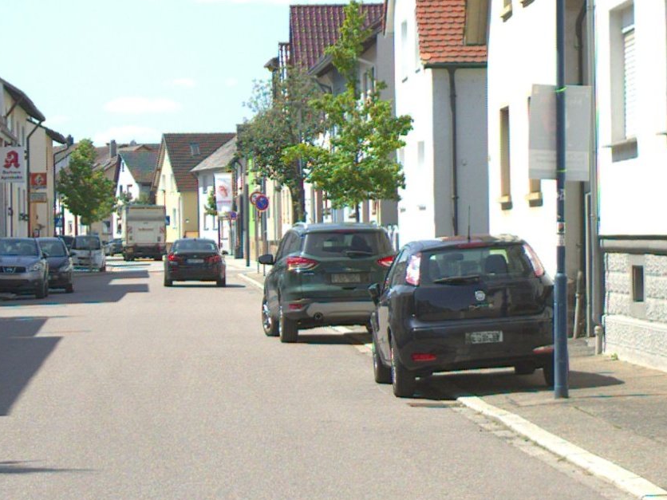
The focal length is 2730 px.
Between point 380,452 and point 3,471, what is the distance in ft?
9.97

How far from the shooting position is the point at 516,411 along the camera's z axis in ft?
76.7

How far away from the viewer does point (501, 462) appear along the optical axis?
61.0 feet

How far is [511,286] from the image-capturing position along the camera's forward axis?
2584 centimetres

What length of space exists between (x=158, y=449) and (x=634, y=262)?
1266 cm

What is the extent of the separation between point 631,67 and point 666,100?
7.96 feet

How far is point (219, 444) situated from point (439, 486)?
3.41m

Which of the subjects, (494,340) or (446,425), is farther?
(494,340)

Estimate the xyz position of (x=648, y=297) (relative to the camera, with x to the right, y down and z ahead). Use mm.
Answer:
(3455, 525, 30261)

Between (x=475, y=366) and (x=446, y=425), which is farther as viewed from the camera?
(x=475, y=366)

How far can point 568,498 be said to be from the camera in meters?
15.9

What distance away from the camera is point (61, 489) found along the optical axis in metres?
16.1

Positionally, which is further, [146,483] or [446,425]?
[446,425]

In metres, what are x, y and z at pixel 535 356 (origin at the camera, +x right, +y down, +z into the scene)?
(1.90, 1.00, 25.81)

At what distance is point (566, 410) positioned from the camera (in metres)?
23.1

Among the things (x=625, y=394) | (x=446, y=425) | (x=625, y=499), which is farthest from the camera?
(x=625, y=394)

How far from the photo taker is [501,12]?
44.0 metres

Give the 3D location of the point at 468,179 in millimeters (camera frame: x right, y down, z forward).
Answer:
(2635, -1358, 53697)

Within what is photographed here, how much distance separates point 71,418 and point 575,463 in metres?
5.32

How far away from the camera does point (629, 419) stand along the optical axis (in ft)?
71.4

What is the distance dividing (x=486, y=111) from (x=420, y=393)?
27667 mm

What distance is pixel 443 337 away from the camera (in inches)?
1013

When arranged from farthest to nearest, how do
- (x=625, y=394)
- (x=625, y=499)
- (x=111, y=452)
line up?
(x=625, y=394)
(x=111, y=452)
(x=625, y=499)
